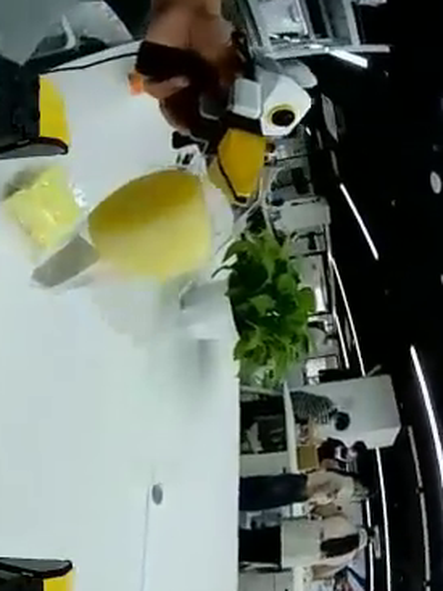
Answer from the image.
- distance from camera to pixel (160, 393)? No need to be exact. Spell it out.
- Sixty-two centimetres.
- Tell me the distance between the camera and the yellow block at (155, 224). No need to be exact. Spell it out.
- Seventeen centimetres.
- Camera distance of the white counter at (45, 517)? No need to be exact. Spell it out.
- Twenty-seven centimetres.
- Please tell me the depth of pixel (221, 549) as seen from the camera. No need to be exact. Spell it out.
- Seventy-two centimetres.
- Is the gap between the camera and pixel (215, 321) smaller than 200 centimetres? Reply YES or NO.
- YES.
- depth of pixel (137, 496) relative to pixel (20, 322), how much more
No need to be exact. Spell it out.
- Thirteen centimetres.
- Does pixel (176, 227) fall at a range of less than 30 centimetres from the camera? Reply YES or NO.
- YES.
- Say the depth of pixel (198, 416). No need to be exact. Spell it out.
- Seventy-nine centimetres.
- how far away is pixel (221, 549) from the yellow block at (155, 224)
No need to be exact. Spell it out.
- Eighty-nine centimetres.
